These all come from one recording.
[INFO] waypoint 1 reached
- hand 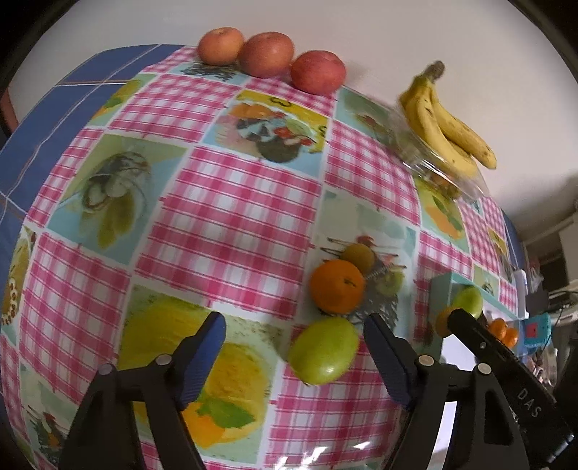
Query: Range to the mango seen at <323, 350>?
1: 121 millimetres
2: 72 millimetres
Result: 1
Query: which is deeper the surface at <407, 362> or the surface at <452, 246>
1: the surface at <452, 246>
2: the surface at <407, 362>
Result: 1
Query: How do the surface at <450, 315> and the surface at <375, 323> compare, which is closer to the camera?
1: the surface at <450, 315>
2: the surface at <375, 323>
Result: 2
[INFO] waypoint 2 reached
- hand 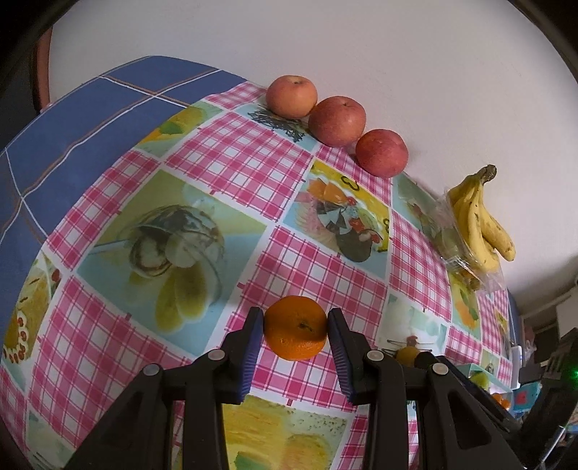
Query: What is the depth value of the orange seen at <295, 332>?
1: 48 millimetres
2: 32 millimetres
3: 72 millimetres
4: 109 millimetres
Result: 4
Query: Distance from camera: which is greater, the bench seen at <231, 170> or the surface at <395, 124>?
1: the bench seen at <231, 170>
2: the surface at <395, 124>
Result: 2
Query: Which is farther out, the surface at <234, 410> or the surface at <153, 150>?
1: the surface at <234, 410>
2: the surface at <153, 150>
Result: 2
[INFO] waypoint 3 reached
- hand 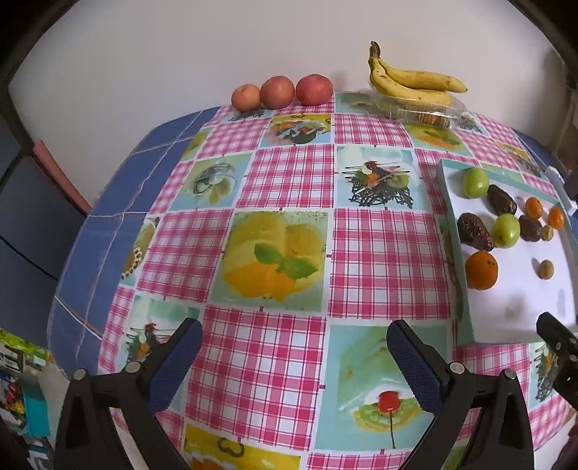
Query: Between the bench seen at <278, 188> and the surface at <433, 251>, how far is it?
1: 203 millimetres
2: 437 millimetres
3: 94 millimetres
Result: 1
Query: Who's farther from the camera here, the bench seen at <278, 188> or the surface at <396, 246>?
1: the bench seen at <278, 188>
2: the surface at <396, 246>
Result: 1
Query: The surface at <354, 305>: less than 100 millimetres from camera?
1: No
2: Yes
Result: 1
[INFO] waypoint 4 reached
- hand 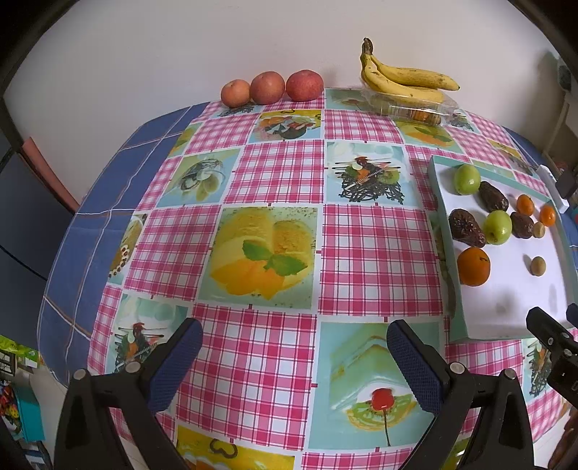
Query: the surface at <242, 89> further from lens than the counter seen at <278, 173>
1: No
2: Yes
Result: 2
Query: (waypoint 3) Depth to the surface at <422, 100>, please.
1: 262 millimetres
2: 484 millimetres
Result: 1
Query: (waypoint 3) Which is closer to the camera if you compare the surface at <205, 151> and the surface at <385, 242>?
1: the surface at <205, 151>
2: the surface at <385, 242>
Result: 2
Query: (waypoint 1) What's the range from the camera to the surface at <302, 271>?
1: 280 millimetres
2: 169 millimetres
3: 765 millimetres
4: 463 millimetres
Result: 2
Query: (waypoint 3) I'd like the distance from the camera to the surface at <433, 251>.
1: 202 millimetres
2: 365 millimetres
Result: 1
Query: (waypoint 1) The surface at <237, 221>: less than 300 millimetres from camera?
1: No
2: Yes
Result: 2
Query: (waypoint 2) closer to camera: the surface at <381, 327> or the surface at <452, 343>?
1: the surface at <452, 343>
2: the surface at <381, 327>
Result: 2
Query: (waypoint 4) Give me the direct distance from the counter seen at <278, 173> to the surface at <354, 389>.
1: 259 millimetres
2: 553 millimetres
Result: 1
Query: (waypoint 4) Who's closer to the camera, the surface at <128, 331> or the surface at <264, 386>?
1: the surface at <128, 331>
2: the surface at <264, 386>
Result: 2
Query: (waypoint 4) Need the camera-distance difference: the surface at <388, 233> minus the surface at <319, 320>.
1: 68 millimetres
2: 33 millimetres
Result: 2
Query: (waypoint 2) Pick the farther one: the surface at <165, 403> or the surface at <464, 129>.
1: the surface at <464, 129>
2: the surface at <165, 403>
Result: 1
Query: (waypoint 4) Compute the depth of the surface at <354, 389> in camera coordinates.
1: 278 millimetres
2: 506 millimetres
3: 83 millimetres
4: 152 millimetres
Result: 4
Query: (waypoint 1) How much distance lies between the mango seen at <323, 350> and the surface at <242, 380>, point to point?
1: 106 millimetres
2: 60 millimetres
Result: 2
